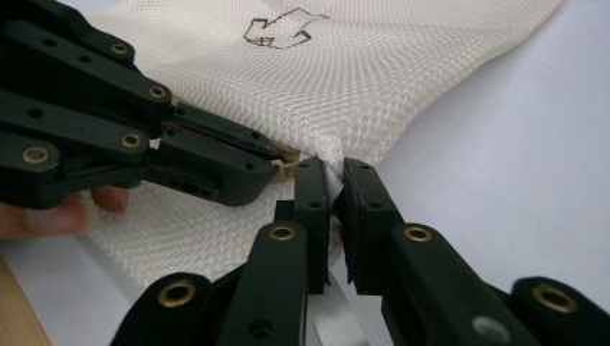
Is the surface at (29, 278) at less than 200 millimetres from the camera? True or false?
True.
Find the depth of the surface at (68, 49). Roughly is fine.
Approximately 103 millimetres.
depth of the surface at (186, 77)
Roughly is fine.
Approximately 171 millimetres.
